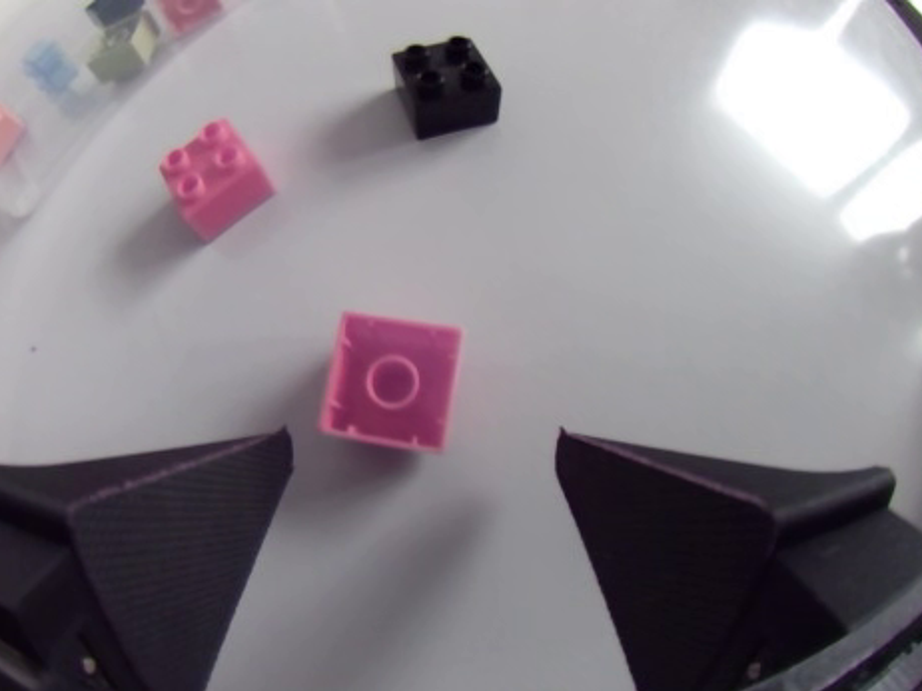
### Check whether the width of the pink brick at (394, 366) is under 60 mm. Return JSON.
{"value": true}

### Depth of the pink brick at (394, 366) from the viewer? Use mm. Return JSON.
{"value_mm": 114}

